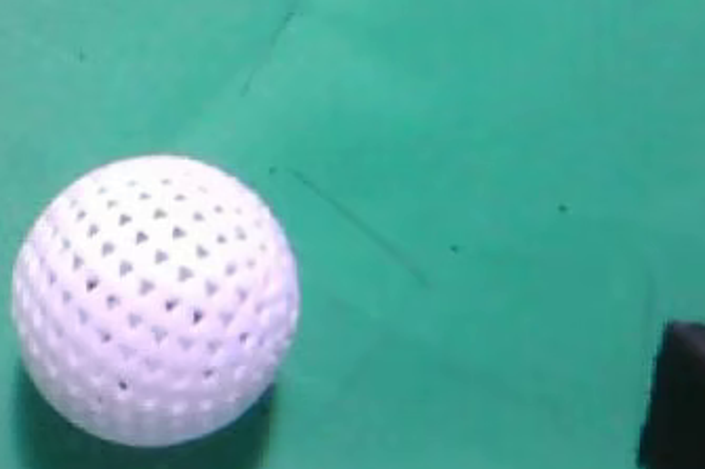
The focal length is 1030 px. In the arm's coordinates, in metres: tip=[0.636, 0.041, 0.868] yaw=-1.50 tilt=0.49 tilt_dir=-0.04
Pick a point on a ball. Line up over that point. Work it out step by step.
Ball: pixel (154, 297)
Where the gripper would land: (281, 387)
Gap right in the picture ≈ -0.015 m
Gap up in the picture ≈ 0.011 m
Picture right, in the arm's axes = (cos(yaw), sin(yaw)) = (cos(-1.50), sin(-1.50)) = (0.071, -0.997)
Picture up, in the arm's axes = (-sin(yaw), cos(yaw)) = (0.997, 0.071)
Move = gap right × picture right + gap up × picture up = -0.015 × (0.071, -0.997) + 0.011 × (0.997, 0.071) = (0.010, 0.016) m
New position = tip + move = (0.636, 0.041) + (0.010, 0.016) = (0.646, 0.057) m
Length of the move = √(0.010² + 0.016²) = 0.019 m
Already lined up (within 0.02 m)? 0.019 < 0.02, so yes
